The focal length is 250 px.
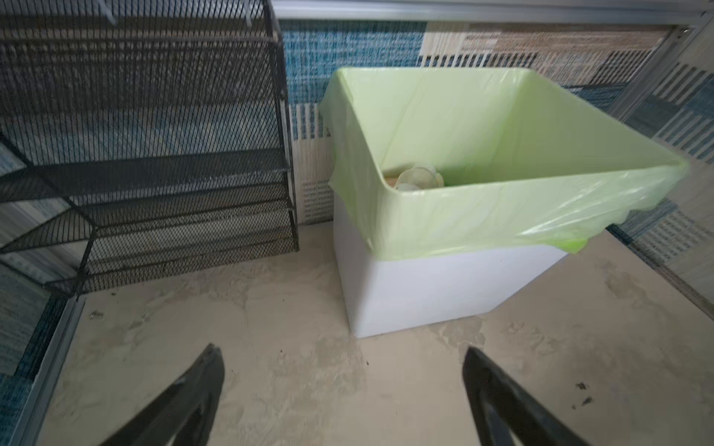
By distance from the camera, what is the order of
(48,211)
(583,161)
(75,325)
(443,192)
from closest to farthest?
(443,192), (583,161), (48,211), (75,325)

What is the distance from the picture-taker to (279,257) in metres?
0.500

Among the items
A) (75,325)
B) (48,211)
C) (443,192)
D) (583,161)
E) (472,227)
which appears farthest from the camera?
(75,325)

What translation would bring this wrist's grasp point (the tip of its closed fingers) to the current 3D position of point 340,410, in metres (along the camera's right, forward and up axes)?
(-0.003, 0.255, -0.204)

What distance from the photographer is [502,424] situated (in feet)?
0.256

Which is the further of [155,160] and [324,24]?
[155,160]

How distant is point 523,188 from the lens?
19.0 cm

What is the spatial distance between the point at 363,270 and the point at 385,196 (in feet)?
0.376

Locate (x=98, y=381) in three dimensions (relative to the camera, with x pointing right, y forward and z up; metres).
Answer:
(-0.344, 0.352, -0.220)

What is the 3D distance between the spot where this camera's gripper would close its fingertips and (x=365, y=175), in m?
0.141

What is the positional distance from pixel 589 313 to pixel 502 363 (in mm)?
222

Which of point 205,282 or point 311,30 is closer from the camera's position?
point 311,30

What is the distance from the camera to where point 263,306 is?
436mm

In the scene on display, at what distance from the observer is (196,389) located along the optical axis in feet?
0.251

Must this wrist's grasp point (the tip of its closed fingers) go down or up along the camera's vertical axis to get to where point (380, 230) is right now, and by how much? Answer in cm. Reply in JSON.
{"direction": "up", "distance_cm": 3.9}

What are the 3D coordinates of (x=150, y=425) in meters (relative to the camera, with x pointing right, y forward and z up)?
(-0.047, 0.061, -0.048)

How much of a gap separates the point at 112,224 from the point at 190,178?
5.83 inches

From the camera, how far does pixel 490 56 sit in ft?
1.408

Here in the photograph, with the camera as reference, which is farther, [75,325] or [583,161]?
[75,325]

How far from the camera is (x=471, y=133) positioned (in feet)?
1.312

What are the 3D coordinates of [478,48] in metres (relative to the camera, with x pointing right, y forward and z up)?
(0.224, 0.413, 0.259)

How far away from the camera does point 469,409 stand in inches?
14.14

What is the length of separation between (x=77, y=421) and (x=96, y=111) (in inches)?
14.72

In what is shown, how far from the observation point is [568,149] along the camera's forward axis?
30.4 cm

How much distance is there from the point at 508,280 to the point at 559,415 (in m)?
0.210

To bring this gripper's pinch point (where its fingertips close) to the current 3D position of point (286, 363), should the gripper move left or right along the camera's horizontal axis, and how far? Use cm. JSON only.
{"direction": "left", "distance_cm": 8.6}

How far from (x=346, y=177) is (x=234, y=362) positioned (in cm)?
32.1
